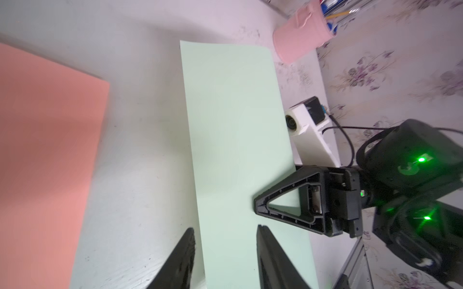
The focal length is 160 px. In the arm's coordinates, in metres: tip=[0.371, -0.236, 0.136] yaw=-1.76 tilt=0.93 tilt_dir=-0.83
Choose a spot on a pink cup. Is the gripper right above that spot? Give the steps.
Pink cup: at (302, 34)
Where the gripper would land: (162, 208)
Error right in the picture ≈ 0.259 m
Error up in the picture ≈ 0.334 m
Picture right, in the arm's axes = (cos(yaw), sin(yaw)) = (cos(-1.76), sin(-1.76)) = (-0.188, -0.982)
Picture up, in the arm's axes = (-sin(yaw), cos(yaw)) = (0.982, -0.188)
Move = error right × picture right + error up × picture up = 0.259 × (-0.188, -0.982) + 0.334 × (0.982, -0.188) = (0.279, -0.317) m
Target = tip + move = (0.371, -0.236) + (0.279, -0.317) = (0.650, -0.553) m
Distance to move = √(0.279² + (-0.317)²) = 0.422 m
Lined up (within 0.02 m)? 0.422 ≥ 0.02, so no
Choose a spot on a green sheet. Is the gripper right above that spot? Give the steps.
Green sheet: at (238, 133)
Where the gripper would land: (162, 208)
Error right in the picture ≈ 0.053 m
Error up in the picture ≈ 0.078 m
Picture right, in the arm's axes = (cos(yaw), sin(yaw)) = (cos(-1.76), sin(-1.76)) = (-0.188, -0.982)
Picture up, in the arm's axes = (-sin(yaw), cos(yaw)) = (0.982, -0.188)
Move = error right × picture right + error up × picture up = 0.053 × (-0.188, -0.982) + 0.078 × (0.982, -0.188) = (0.067, -0.067) m
Target = tip + move = (0.371, -0.236) + (0.067, -0.067) = (0.438, -0.303) m
Distance to move = √(0.067² + (-0.067)²) = 0.095 m
Lined up (within 0.02 m)? 0.095 ≥ 0.02, so no
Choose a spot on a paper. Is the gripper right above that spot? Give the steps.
Paper: at (52, 98)
Where the gripper would land: (162, 208)
Error right in the picture ≈ -0.108 m
Error up in the picture ≈ 0.100 m
Picture right, in the arm's axes = (cos(yaw), sin(yaw)) = (cos(-1.76), sin(-1.76)) = (-0.188, -0.982)
Picture up, in the arm's axes = (-sin(yaw), cos(yaw)) = (0.982, -0.188)
Move = error right × picture right + error up × picture up = -0.108 × (-0.188, -0.982) + 0.100 × (0.982, -0.188) = (0.119, 0.087) m
Target = tip + move = (0.371, -0.236) + (0.119, 0.087) = (0.490, -0.149) m
Distance to move = √(0.119² + 0.087²) = 0.147 m
Lined up (within 0.02 m)? 0.147 ≥ 0.02, so no
